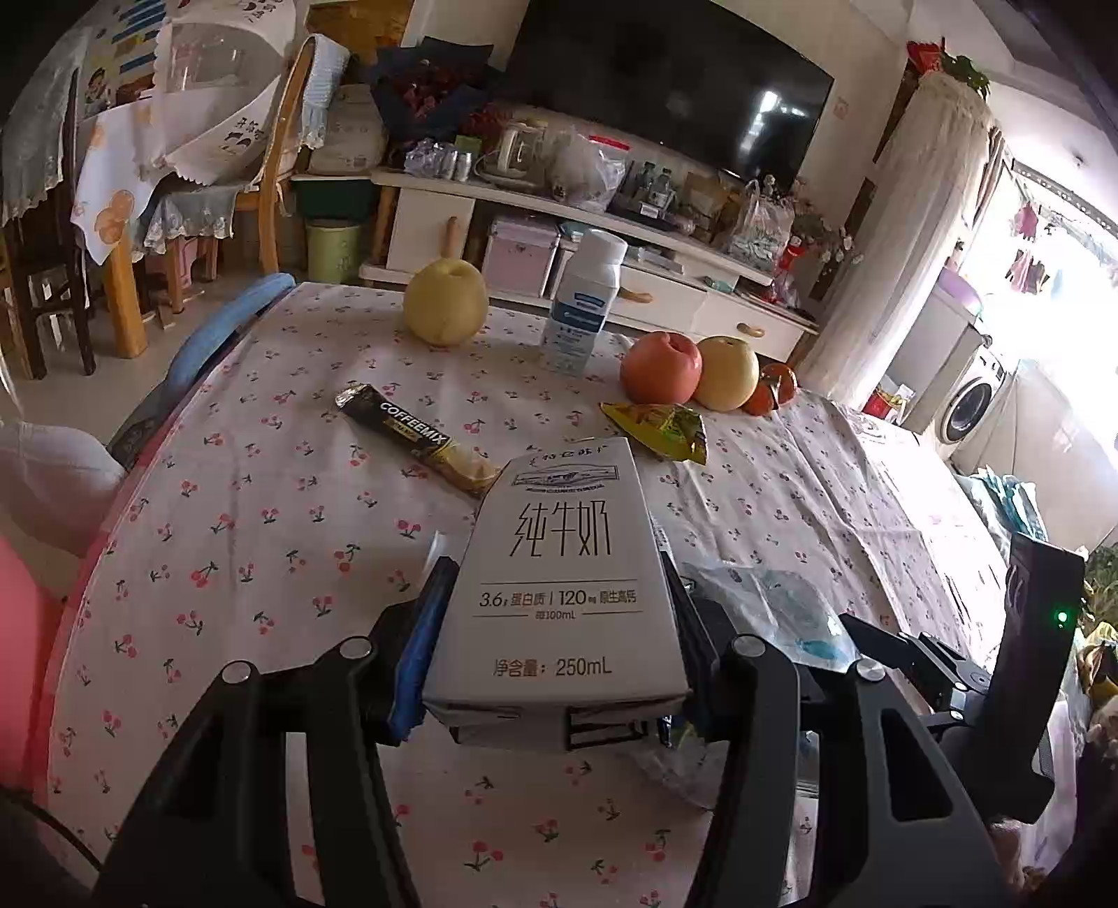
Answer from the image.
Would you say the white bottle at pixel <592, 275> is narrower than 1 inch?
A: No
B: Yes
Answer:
A
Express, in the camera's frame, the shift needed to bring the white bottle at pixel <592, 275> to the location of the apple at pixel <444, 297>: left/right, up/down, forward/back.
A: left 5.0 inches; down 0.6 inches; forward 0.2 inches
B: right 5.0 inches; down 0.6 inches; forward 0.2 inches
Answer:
A
